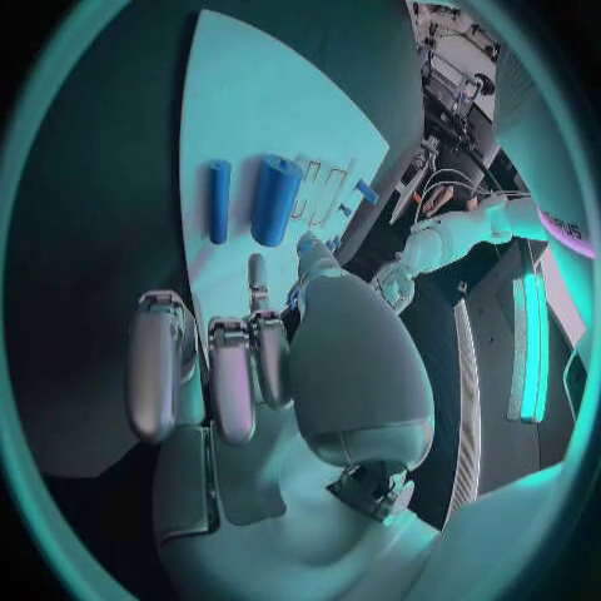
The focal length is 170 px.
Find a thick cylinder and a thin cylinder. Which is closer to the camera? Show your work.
Thick cylinder: pixel (276, 197), depth ≈ 11.9 cm
Thin cylinder: pixel (219, 199), depth ≈ 9.7 cm
Comparison: 9.7 < 11.9
Closer to the camera: thin cylinder
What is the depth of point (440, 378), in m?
1.237
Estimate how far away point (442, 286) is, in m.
2.094
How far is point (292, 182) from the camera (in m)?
0.113
